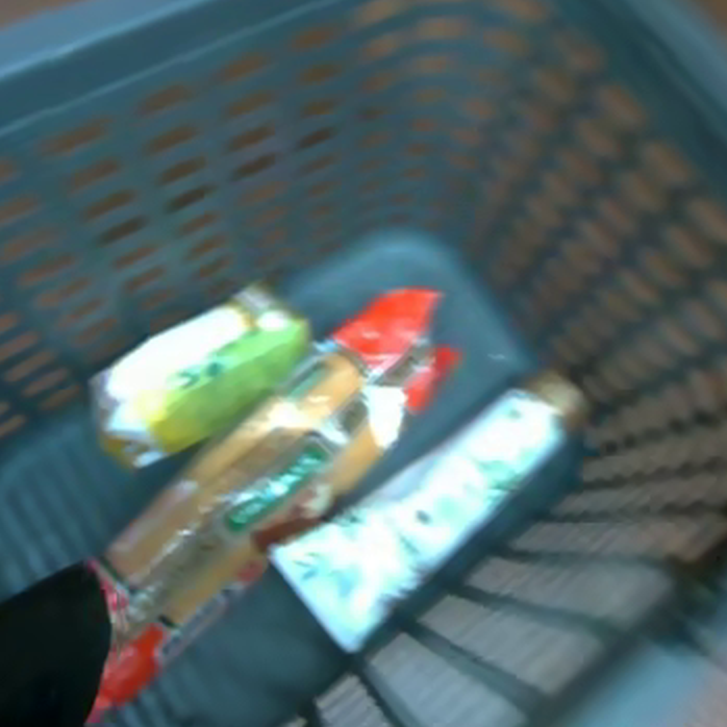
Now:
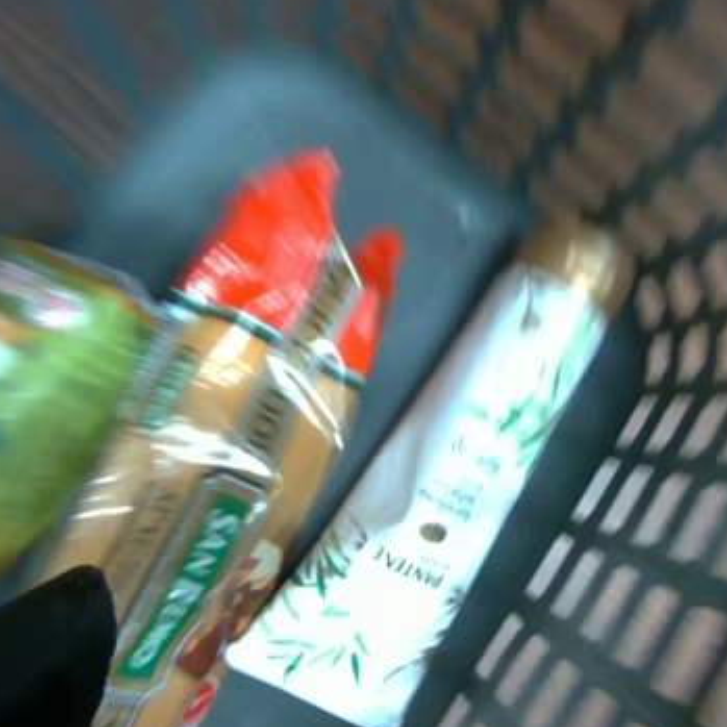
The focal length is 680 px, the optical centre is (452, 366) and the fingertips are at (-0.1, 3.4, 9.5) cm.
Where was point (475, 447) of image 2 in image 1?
[463, 475]
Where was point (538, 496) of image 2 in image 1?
[491, 532]
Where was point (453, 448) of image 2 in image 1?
[450, 471]
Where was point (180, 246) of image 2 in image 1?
[332, 317]
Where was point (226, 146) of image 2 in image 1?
[376, 275]
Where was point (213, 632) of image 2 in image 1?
[277, 527]
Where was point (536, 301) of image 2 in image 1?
[520, 404]
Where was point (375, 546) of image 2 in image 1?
[386, 514]
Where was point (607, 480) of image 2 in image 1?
[535, 532]
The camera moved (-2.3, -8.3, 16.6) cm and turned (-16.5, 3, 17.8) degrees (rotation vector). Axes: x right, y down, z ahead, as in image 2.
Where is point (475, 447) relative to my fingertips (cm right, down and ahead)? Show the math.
Same point in image 1: (463, 475)
Lens distortion: small
Without the rotation = (463, 475) rotated by (16.5, -3, -17.8) degrees = (430, 278)
Disparity in y = 278 - 447 = -169 px
Pixels from centre = 278 - 366 = -88 px
Depth = (focal length · move down - pixels from centre · move ahead) / disparity = (680 · (-8.3) - (-88) · 16.6) / (-169) = (-5644 - (-1460.8)) / (-169) = -4183.2 / (-169) = 24.8 cm
Right of the camera = (x - centre x) · depth / focal length = (475 - 452) · 24.8 / 680 = 0.8 cm
Down from the camera = (y - centre y) · depth / focal length = (447 - 366) · 24.8 / 680 = 3.0 cm
Offset = (right, down, depth) - fingertips = (0.8, 3.0, 24.8) - (-0.1, 3.4, 9.5) = (0.9, -0.4, 15.3) cm
Between the fingers? no
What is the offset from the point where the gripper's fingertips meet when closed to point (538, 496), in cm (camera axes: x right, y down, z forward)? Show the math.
Same point in image 1: (491, 532)
Lens distortion: small
Without the rotation = (491, 532) rotated by (16.5, -3, -17.8) degrees = (473, 322)
Disparity in y = 322 - 496 = -174 px
Pixels from centre = 322 - 366 = -44 px
Depth = (focal length · move down - pixels from centre · move ahead) / disparity = (680 · (-8.3) - (-44) · 16.6) / (-174) = (-5644 - (-730.4)) / (-174) = -4913.6 / (-174) = 28.2 cm
Right of the camera = (x - centre x) · depth / focal length = (538 - 452) · 28.2 / 680 = 3.6 cm
Down from the camera = (y - centre y) · depth / focal length = (496 - 366) · 28.2 / 680 = 5.4 cm
Offset = (right, down, depth) - fingertips = (3.6, 5.4, 28.2) - (-0.1, 3.4, 9.5) = (3.7, 2.0, 18.7) cm
Between the fingers? no
